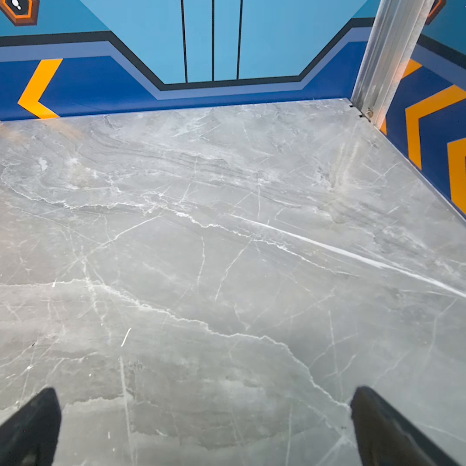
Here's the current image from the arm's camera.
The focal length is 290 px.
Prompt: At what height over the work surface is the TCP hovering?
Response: I'd estimate 7.5 cm.

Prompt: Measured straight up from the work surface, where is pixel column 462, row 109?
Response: Its height is 3.1 cm.

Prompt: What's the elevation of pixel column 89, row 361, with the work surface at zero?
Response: Its height is 0.0 cm.

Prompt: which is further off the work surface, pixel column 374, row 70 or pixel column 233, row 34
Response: It's pixel column 233, row 34.

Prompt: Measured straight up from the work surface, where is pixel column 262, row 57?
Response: Its height is 4.0 cm.

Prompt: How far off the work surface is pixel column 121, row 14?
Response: Its height is 9.2 cm.

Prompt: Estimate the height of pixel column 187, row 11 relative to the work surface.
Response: It's 9.2 cm up.

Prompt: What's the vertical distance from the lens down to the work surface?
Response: It's 17.8 cm up.

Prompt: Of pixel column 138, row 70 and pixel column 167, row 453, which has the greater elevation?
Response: Pixel column 138, row 70 is higher.

